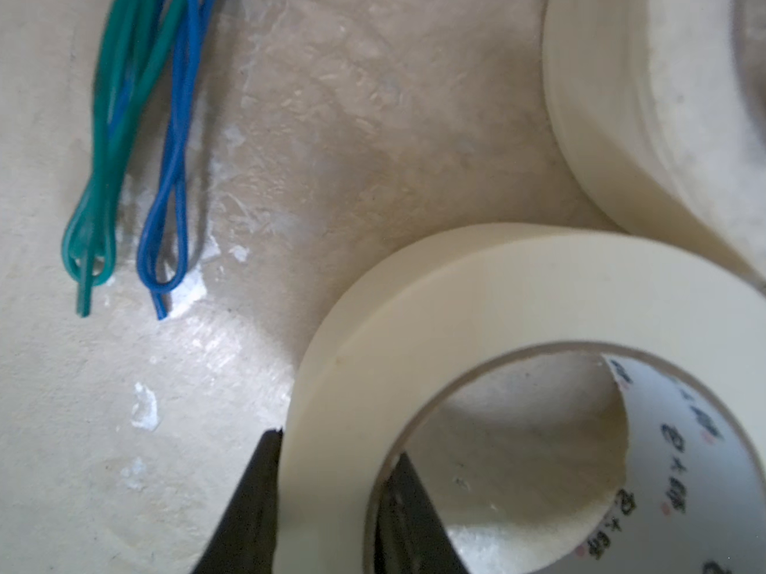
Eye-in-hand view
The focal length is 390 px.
By how much, and which way, is the art tape roll @ x=741, y=504 off to the side of the gripper?
a) 8.3 centimetres to the right
b) 8.3 centimetres to the left
Answer:
a
What distance is the art tape roll @ x=741, y=504 from the camera at?
a) 7.9 centimetres
b) 37.7 centimetres
c) 82.4 centimetres
d) 17.3 centimetres
Answer:
a
